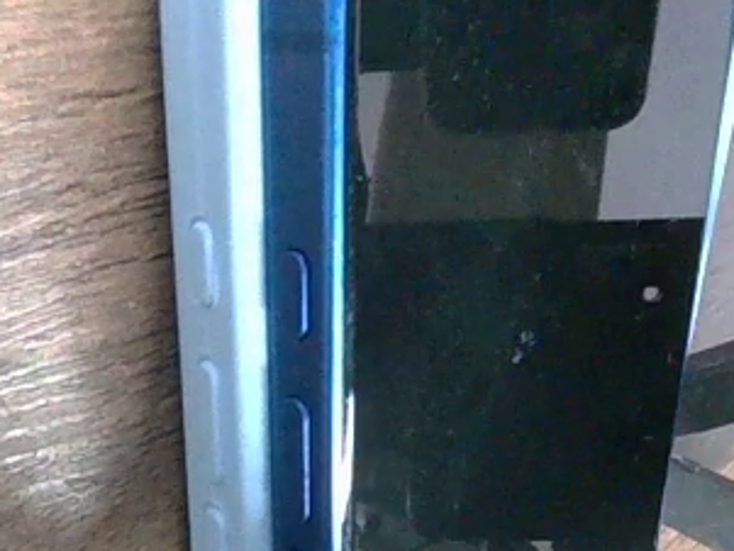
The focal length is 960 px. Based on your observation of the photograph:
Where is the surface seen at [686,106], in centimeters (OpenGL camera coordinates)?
(3.3, 1.7, -10.4)

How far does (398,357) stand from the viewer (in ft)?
0.264

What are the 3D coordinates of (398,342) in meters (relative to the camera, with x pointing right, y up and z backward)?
(0.003, -0.006, -0.080)

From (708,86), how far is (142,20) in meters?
0.061

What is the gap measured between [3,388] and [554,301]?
52 millimetres

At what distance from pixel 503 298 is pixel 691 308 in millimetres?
36

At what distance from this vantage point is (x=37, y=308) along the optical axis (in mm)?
74

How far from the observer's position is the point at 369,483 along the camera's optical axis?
8.1 cm

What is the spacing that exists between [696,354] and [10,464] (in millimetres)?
113

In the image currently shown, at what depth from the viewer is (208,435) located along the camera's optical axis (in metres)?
0.082

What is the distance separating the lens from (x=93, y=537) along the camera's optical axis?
82 mm

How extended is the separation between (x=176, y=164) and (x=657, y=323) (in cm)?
5.9

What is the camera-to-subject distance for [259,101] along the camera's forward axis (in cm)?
7.2

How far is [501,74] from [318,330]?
26 mm

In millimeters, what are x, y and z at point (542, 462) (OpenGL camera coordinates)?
(18, -19, -99)

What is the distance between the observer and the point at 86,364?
0.078m

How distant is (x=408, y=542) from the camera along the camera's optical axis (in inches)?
3.38

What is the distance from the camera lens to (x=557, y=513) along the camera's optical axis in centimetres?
10.3
